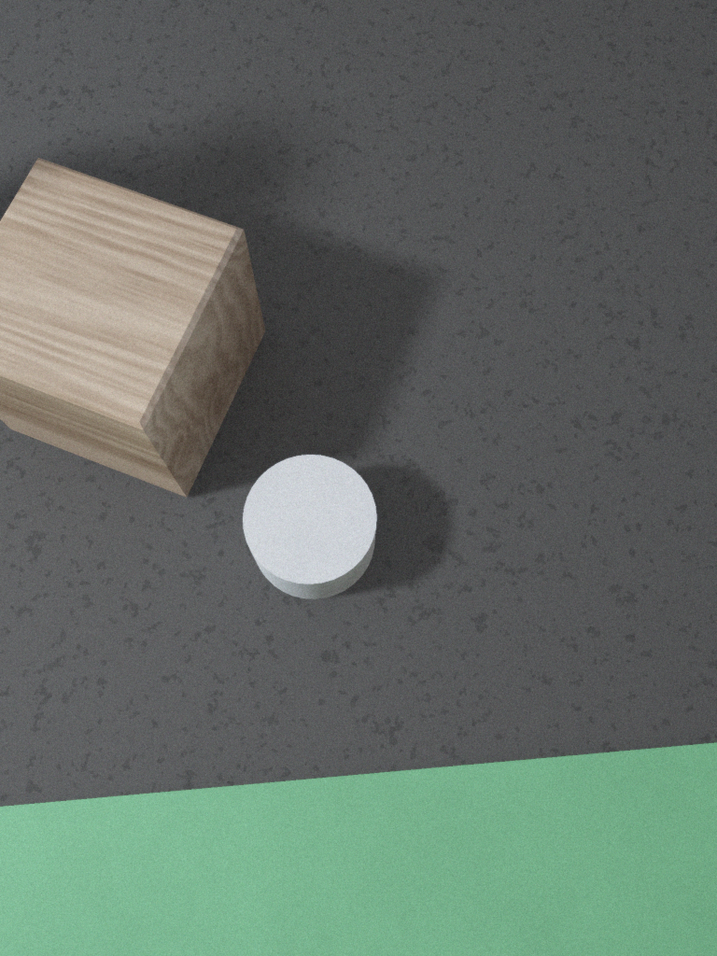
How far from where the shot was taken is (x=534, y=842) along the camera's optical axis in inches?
9.41

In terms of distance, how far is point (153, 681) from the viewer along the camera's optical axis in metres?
0.25

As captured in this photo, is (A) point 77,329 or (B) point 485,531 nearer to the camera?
(A) point 77,329

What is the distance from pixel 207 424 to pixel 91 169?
0.11 m

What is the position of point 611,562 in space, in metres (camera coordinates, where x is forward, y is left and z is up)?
(0.264, -0.075, -0.025)

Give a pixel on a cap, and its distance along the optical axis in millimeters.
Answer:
(311,526), 243 millimeters

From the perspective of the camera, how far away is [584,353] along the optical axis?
0.28 metres

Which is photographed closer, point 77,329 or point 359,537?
point 77,329

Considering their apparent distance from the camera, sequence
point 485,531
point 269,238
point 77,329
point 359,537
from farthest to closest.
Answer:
point 269,238 > point 485,531 > point 359,537 > point 77,329

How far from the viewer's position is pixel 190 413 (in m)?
0.24

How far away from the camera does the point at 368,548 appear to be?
0.790ft

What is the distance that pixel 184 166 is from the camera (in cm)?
30.6

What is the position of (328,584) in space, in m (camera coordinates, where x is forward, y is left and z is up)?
(0.243, 0.008, -0.029)

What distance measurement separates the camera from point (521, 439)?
276 mm

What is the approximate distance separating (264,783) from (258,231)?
176 mm

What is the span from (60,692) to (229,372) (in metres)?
0.10

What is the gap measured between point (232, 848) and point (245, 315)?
149mm

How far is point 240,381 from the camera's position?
279 mm
